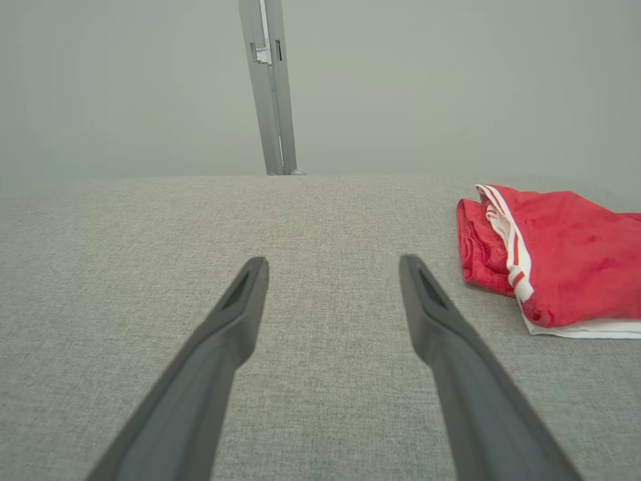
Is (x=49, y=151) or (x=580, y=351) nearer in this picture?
(x=580, y=351)

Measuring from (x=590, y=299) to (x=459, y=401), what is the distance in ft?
0.67

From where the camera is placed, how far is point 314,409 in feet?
0.59

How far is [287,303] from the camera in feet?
0.78

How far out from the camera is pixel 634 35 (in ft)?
1.79

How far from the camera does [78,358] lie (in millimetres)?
208

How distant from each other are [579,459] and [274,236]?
25.3 centimetres

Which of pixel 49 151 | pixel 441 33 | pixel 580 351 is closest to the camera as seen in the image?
pixel 580 351

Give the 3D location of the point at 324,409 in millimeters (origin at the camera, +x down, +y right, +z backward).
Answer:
(92, 2, -179)

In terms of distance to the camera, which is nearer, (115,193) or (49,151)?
(115,193)

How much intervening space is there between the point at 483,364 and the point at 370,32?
67.0cm

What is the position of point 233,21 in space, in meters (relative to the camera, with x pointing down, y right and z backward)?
(-0.407, -0.161, -0.600)

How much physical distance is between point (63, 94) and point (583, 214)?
947 mm

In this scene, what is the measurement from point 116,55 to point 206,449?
0.81 metres

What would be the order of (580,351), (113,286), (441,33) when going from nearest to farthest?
1. (580,351)
2. (113,286)
3. (441,33)

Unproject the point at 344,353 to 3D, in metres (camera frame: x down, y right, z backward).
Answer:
(0.071, 0.015, -0.205)

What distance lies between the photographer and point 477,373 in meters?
0.07

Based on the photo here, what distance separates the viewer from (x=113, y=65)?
659 millimetres

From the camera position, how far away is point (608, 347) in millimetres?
203

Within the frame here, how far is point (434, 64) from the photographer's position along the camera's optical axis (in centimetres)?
61.6

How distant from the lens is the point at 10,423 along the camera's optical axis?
178 mm

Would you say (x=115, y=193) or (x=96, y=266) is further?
(x=115, y=193)

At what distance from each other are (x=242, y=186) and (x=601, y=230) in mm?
369
